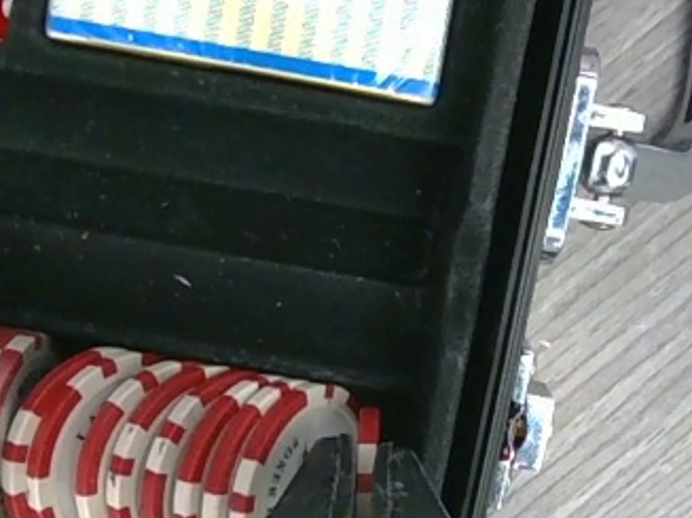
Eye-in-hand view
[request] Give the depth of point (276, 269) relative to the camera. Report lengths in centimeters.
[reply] 17.6
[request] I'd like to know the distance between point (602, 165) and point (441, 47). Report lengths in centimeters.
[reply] 3.2
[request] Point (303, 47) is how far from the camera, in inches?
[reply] 6.0
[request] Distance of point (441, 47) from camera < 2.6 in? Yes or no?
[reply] no
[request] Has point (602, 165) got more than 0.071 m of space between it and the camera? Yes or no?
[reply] yes
